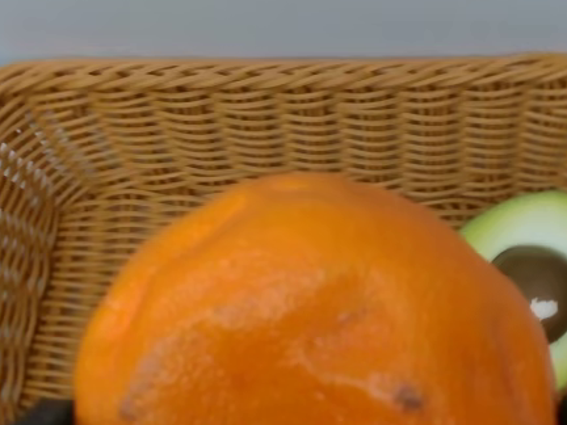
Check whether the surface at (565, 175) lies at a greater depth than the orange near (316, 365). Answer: yes
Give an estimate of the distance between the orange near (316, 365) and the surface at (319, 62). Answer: 231 mm
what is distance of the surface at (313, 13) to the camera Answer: 301 mm
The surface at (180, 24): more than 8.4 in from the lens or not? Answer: yes
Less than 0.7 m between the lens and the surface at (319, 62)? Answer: yes
